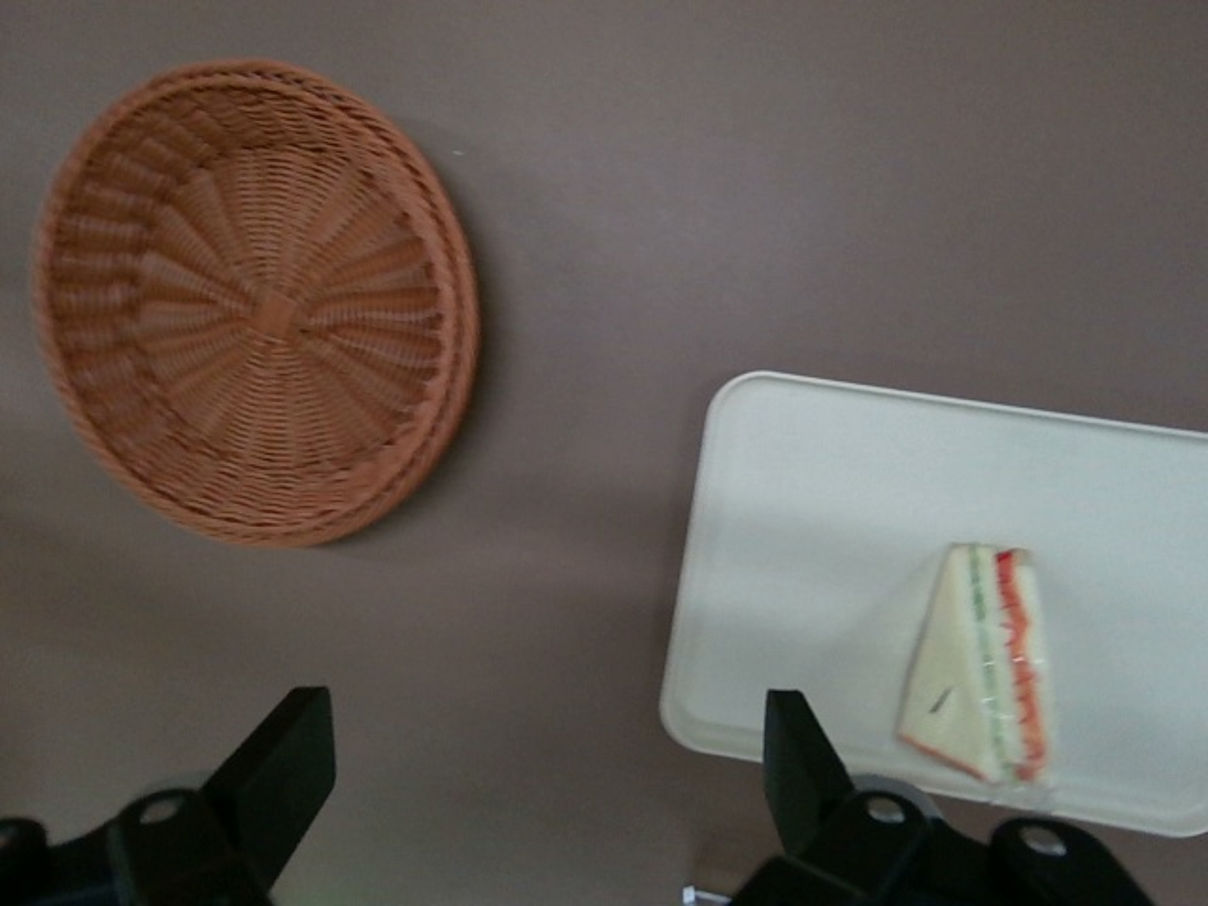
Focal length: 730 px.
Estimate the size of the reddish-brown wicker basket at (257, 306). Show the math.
Actual span ≈ 28.7 cm
Opposite edges: (148, 85), (366, 522)
Span in pixels = √((366 - 148)² + (522 - 85)²) = 488 px
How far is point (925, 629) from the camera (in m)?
0.486
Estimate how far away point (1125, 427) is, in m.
0.450
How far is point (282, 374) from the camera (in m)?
0.495
